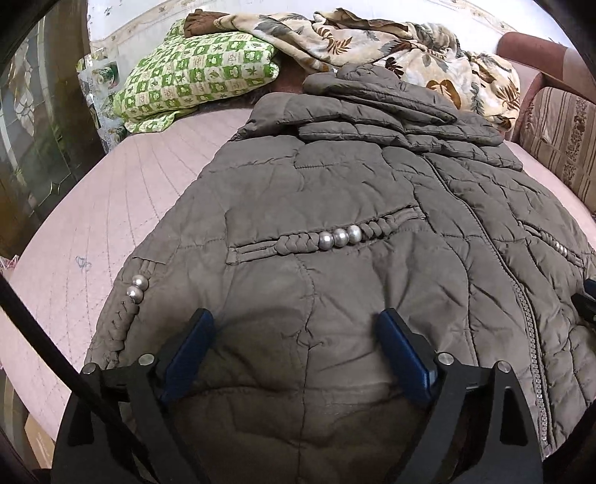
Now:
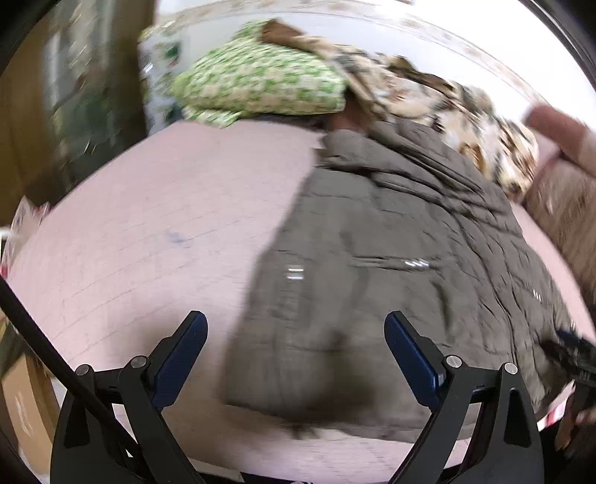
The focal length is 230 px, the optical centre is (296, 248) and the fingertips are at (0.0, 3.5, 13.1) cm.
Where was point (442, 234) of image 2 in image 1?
[399, 180]
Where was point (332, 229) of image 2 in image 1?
[212, 213]
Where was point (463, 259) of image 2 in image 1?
[437, 212]
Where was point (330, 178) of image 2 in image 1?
[238, 149]
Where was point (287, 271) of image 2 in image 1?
[130, 286]
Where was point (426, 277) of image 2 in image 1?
[363, 254]
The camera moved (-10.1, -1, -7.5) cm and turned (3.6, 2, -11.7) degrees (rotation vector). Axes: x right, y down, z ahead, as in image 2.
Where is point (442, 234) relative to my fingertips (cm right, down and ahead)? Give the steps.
In image 1: (399, 180)
Lens distortion: too large to triangulate
Depth ≈ 25.9 cm
Right of the camera ≈ 19.2 cm
Down from the camera ≈ -1.9 cm
Offset = (right, down, depth) - fingertips = (19.2, -1.9, 25.9) - (0.0, 3.5, 13.1) = (19.2, -5.4, 12.8) cm
Is that point where the fingertips would close? no
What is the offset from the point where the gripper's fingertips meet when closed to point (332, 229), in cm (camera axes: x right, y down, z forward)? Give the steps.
In image 1: (212, 213)
Lens distortion: small
Without the rotation = (212, 213) rotated by (-3.6, -2, 11.7) degrees = (211, 210)
Shift in x = 211 - 332 = -121 px
Pixels from centre = 211 - 296 = -85 px
Depth = (focal length · move right - pixels from centre · move ahead) / shift = (230 · (-10.1) - (-85) · (-7.5)) / (-121) = (-2323 - 637.5) / (-121) = -2960.5 / (-121) = 24.5 cm
Right of the camera = (x - centre x) · depth / focal length = (332 - 296) · 24.5 / 230 = 3.8 cm
Down from the camera = (y - centre y) · depth / focal length = (229 - 248) · 24.5 / 230 = -2.0 cm
Offset = (right, down, depth) - fingertips = (3.8, -2.0, 24.5) - (0.0, 3.5, 13.1) = (3.8, -5.5, 11.4) cm
Is that point where the fingertips would close? no
